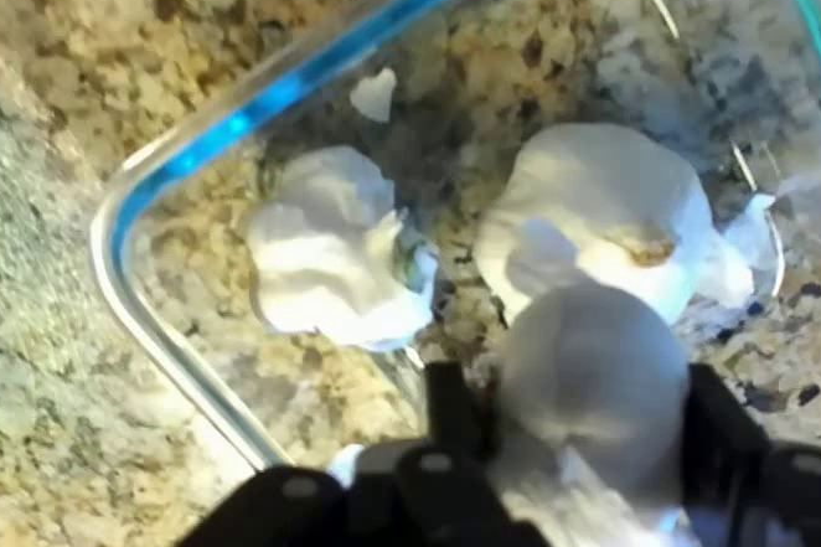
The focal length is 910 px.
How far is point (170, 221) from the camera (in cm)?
26.3
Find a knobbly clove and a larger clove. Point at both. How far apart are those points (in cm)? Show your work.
Knobbly clove: pixel (332, 256), depth ~ 21.8 cm
Larger clove: pixel (588, 194), depth ~ 21.4 cm
Offset across the image ~ 6.2 cm
Depth offset = 21.8 - 21.4 = 0.4 cm
Distance = sqrt(offset across the image**2 + depth offset**2) = sqrt(6.2**2 + 0.4**2) = 6.2 cm
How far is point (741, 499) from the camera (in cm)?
13.5
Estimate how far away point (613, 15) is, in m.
0.234
